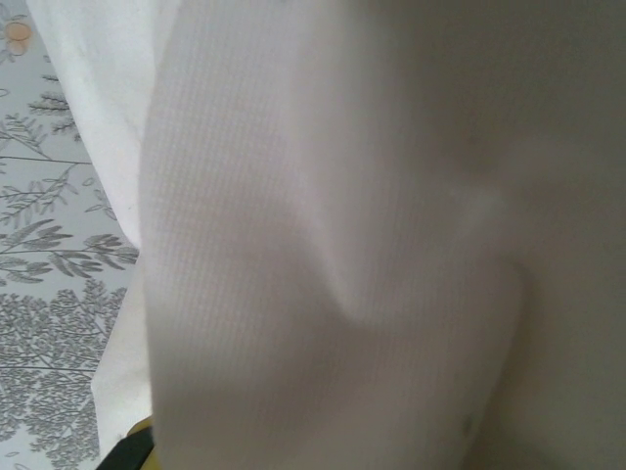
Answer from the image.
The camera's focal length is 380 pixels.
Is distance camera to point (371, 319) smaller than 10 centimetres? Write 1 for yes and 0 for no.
1
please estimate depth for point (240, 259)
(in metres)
0.061
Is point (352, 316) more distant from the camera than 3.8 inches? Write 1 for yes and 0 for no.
0
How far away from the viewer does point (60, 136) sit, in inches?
8.8
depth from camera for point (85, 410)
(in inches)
8.5
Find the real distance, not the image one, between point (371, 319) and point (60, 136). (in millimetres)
239
